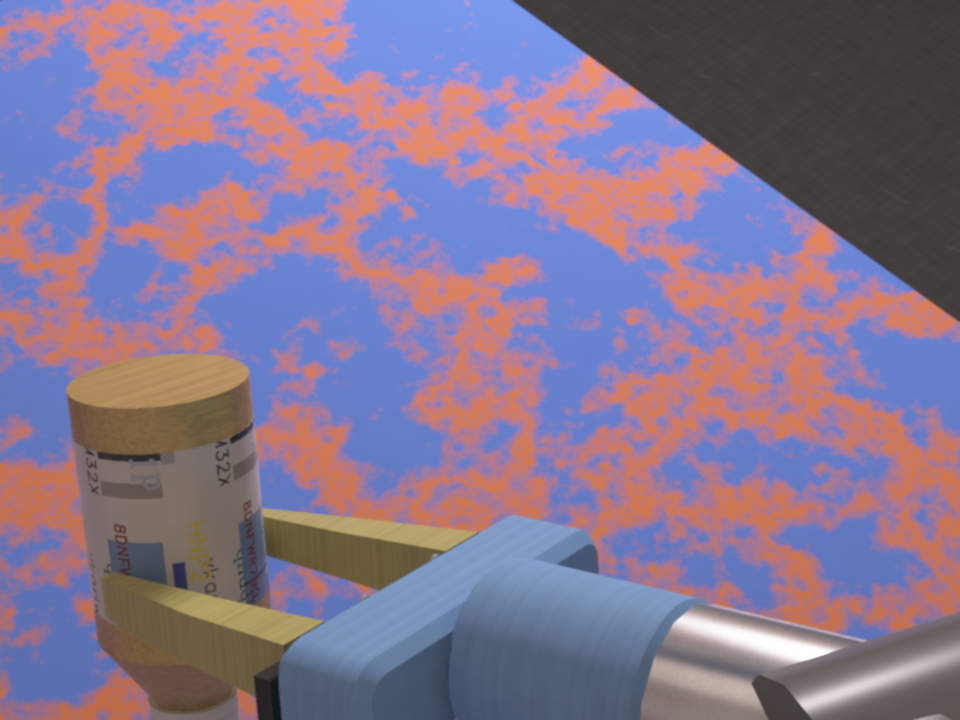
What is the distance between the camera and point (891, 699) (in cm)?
39.5

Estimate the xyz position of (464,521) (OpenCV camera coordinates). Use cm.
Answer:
(-0.7, 7.4, 79.1)

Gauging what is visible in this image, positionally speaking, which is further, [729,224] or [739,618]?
[729,224]

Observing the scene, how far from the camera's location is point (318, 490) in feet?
2.624

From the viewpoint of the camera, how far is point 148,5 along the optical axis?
101.0 cm

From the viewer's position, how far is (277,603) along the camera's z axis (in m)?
0.762

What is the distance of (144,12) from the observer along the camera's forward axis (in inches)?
39.62

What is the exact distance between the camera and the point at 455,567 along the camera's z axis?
1.676 ft

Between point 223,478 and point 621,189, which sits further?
point 621,189

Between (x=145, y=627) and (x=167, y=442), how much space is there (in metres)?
0.057

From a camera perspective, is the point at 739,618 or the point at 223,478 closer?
the point at 739,618

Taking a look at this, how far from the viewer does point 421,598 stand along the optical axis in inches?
19.33

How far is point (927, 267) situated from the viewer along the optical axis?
1.845 m

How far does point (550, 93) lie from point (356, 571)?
470 mm

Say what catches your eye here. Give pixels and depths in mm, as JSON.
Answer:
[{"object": "bottle", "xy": [170, 504], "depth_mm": 535}]

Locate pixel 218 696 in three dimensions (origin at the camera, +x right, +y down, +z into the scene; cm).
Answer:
(-8.7, 11.2, 57.4)

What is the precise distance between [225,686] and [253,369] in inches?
11.47

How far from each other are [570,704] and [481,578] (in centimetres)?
6.2
